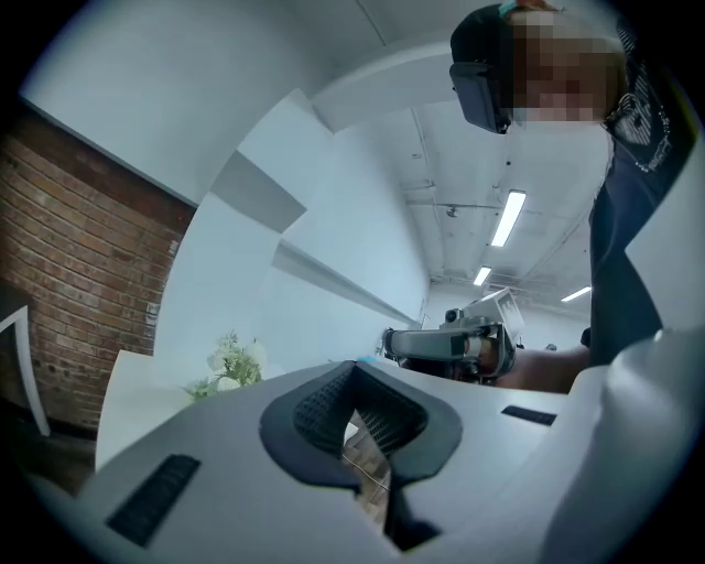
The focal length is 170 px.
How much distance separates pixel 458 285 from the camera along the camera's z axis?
4.847 meters

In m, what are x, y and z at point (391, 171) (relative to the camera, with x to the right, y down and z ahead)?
(0.506, -1.453, 1.930)

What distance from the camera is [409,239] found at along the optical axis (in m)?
2.817

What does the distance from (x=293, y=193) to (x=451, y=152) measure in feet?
6.721

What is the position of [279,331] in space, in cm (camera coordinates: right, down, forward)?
(-53.7, 36.0, 113.1)

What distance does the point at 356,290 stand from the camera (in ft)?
6.290

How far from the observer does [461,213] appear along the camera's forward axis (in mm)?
2517

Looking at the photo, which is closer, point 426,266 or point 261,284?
point 261,284

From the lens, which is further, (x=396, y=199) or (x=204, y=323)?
(x=396, y=199)

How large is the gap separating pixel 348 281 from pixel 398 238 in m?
1.253

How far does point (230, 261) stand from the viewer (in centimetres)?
65.6

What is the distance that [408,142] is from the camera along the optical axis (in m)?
1.546

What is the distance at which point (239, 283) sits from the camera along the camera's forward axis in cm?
70.6

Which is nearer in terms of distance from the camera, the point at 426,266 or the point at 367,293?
the point at 367,293

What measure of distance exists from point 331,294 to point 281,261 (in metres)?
0.617

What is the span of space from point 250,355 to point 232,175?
2.189ft

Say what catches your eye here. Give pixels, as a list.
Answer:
- white table (131, 402)

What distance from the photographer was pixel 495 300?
166 millimetres
